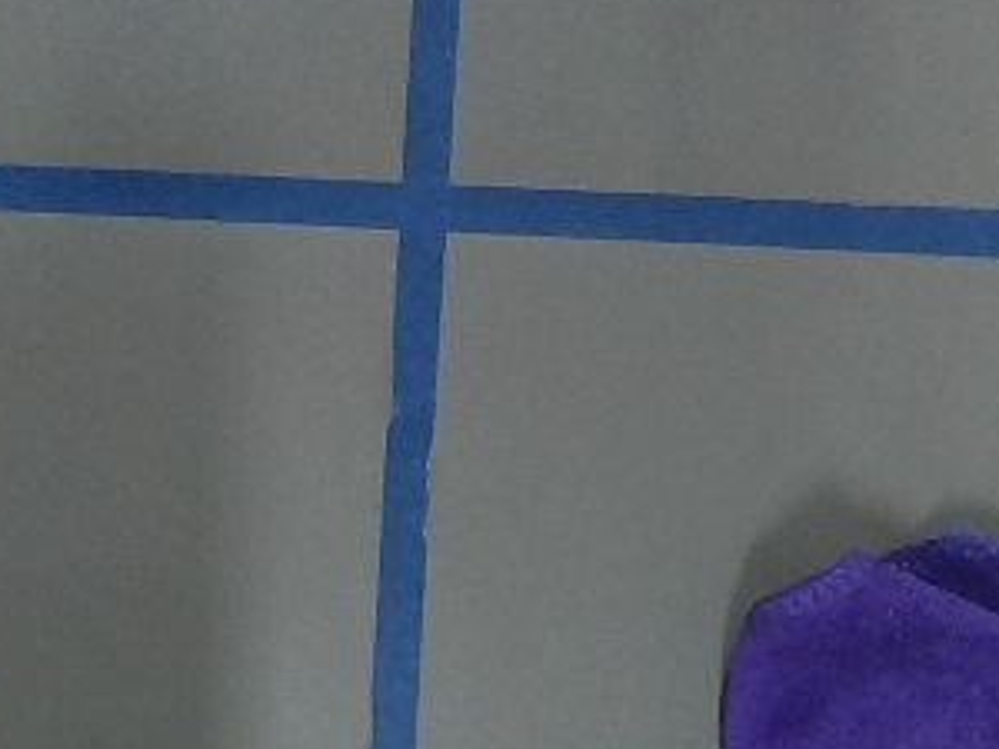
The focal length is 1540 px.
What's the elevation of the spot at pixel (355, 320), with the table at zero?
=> About 0 millimeters.
